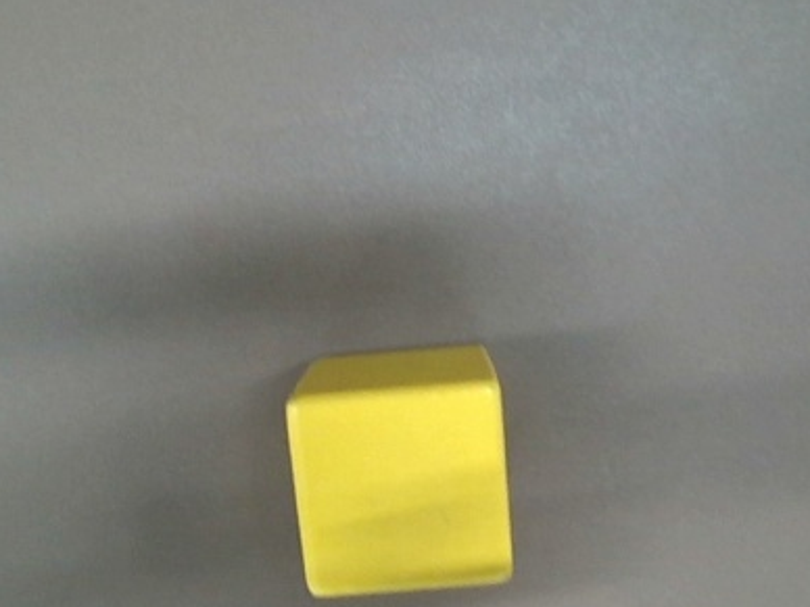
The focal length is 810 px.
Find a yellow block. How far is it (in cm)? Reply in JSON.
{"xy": [395, 432], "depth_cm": 18.5}
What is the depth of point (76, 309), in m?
0.223
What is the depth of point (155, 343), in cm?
22.5
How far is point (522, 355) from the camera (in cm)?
22.7
